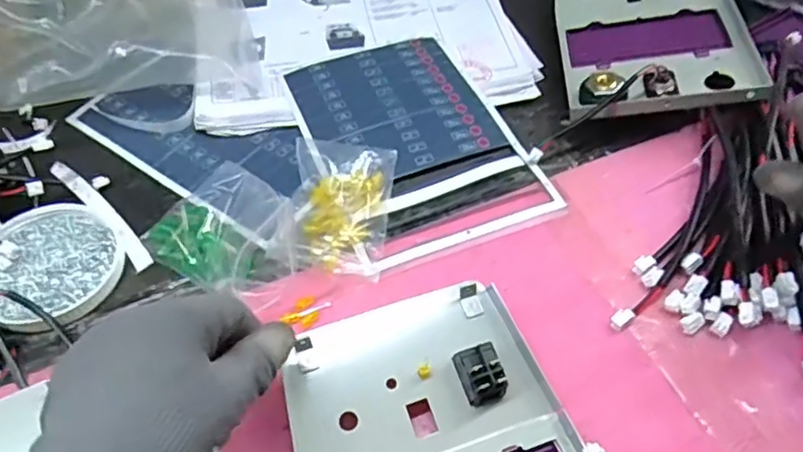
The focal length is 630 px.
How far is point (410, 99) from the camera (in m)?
0.53
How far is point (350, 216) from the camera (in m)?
0.46
